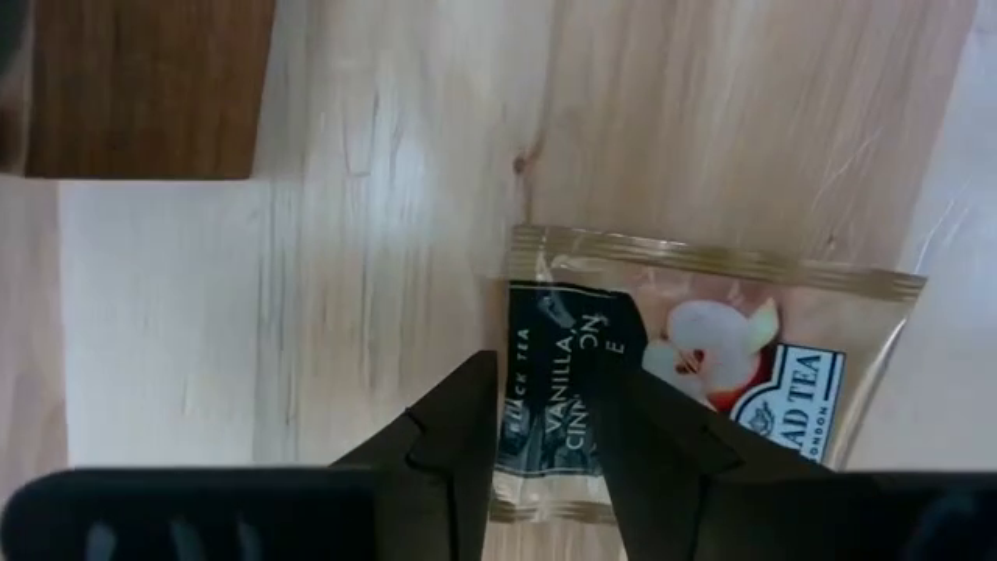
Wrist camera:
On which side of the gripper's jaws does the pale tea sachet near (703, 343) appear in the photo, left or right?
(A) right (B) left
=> (A)
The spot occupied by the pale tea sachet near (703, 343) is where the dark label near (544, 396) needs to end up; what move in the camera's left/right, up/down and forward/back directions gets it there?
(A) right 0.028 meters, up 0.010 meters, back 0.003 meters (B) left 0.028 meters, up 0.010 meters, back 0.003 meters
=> (A)
